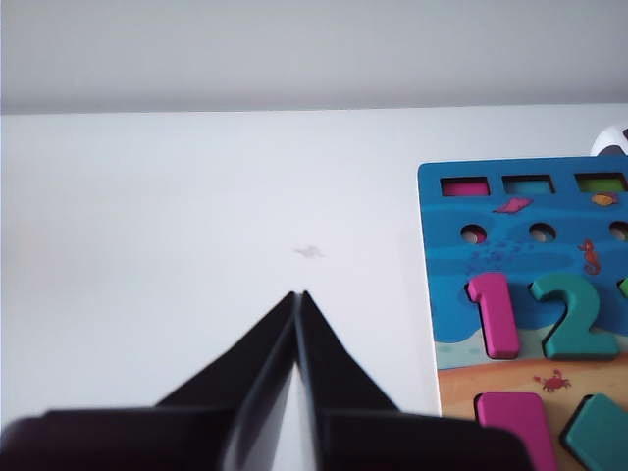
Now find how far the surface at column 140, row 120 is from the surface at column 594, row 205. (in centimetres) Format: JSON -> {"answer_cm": 52.2}
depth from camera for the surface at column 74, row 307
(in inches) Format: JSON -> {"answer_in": 11.7}
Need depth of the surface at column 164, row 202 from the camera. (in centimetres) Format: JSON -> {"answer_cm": 39.5}
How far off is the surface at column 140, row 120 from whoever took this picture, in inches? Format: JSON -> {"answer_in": 22.7}
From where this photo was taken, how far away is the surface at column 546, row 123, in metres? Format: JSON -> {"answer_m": 0.483}
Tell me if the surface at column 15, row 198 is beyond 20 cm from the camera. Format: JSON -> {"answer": true}
